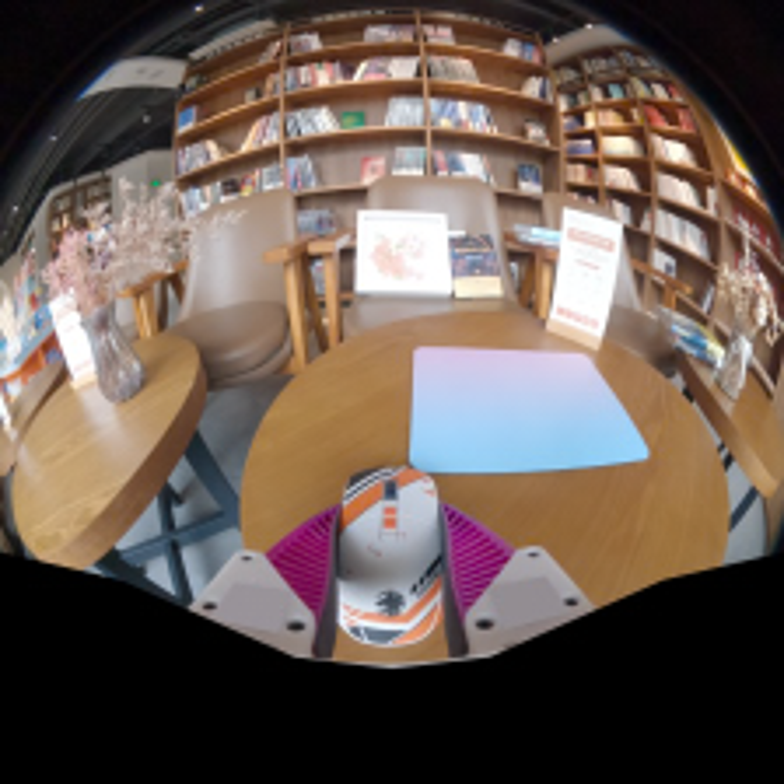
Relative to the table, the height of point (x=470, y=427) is zero centimetres.
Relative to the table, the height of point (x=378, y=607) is five centimetres.
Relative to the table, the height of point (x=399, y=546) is seven centimetres.
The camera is twenty centimetres above the table.
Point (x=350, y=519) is seven centimetres above the table.
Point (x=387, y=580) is six centimetres above the table.
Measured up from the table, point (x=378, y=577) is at six centimetres.
